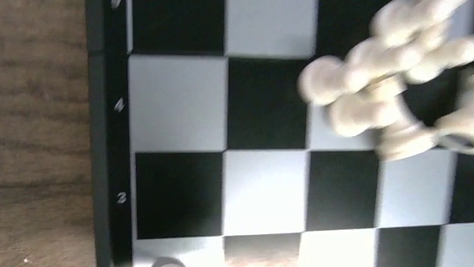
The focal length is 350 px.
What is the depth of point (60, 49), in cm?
12.4
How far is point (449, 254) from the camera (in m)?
0.146
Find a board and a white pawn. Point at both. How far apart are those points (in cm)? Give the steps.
Board: at (225, 177), depth ≈ 12.5 cm
White pawn: at (327, 78), depth ≈ 11.6 cm
Difference across the image ≈ 4.8 cm
Depth difference = 12.5 - 11.6 = 0.9 cm
Total distance = √(difference across the image² + depth difference²) = √(4.8² + 0.9²) = 4.9 cm
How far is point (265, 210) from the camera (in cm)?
12.9
